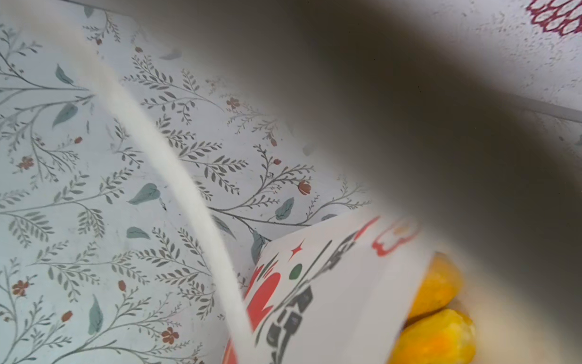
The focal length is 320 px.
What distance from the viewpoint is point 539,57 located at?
48.6 cm

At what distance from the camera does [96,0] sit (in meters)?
0.39

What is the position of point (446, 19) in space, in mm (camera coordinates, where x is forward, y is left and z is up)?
(435, -200, 195)

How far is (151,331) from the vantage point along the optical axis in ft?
0.93

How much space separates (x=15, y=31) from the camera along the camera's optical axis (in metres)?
0.35

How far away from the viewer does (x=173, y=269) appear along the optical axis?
306 mm

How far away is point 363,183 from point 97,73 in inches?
12.85

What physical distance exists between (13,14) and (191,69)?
19.7 cm

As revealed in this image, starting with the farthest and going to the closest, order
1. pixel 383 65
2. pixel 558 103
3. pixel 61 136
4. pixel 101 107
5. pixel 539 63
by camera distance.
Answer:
pixel 558 103, pixel 539 63, pixel 383 65, pixel 101 107, pixel 61 136

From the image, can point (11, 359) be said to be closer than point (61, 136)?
Yes

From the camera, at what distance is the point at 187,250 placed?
1.034ft

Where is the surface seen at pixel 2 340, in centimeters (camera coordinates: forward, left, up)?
(25.2, 24.8, -12.8)

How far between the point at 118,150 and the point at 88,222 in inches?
2.99

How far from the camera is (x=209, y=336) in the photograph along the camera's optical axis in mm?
294

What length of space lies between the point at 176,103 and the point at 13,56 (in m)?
0.17

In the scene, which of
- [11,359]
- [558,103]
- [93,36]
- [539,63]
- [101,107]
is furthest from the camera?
[558,103]

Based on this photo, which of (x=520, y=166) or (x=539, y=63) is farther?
(x=539, y=63)

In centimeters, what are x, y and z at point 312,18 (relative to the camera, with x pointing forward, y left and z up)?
(42.4, -2.5, 19.5)

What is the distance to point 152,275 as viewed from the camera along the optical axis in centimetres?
29.9

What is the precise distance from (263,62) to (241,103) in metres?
0.06

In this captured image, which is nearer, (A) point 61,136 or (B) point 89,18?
(A) point 61,136

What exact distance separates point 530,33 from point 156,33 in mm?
484

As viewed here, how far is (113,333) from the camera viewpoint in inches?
10.81
